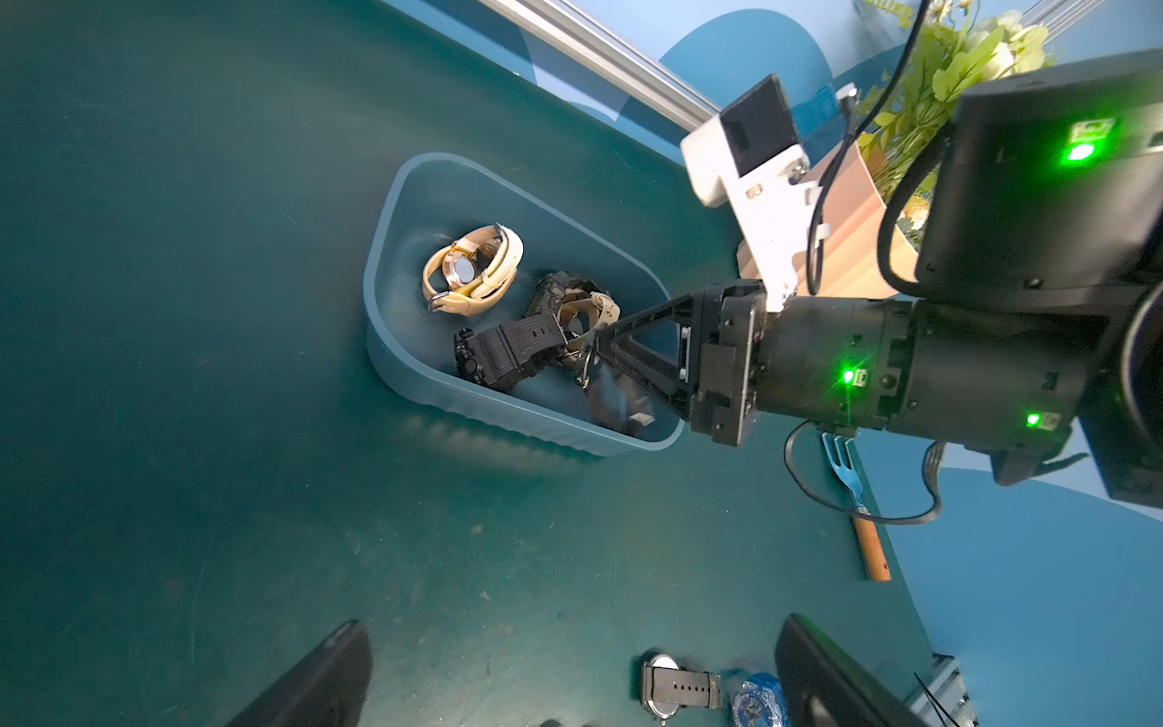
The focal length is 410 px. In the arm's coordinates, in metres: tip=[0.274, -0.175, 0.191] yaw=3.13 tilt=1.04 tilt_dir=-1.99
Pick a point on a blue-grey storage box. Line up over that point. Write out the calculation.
Blue-grey storage box: at (446, 198)
Spot straight below the gripper: (396, 605)
Gap right in the picture ≈ -0.020 m (as if seen from straight overhead; perspective puts the point's pixel right of the landing spot)
Gap up in the picture ≈ 0.249 m
Picture right, in the arm's axes = (cos(yaw), sin(yaw)) = (cos(3.13), sin(3.13)) = (-1.000, 0.012)
Picture up, in the arm's axes = (-sin(yaw), cos(yaw)) = (-0.012, -1.000)
Move = gap right × picture right + gap up × picture up = -0.020 × (-1.000, 0.012) + 0.249 × (-0.012, -1.000) = (0.017, -0.249) m
Target = tip + move = (0.274, -0.175) + (0.017, -0.249) = (0.291, -0.424) m
Distance to move = √(0.017² + (-0.249)²) = 0.250 m
Lined up before moving (within 0.02 m)? 0.250 ≥ 0.02, so no
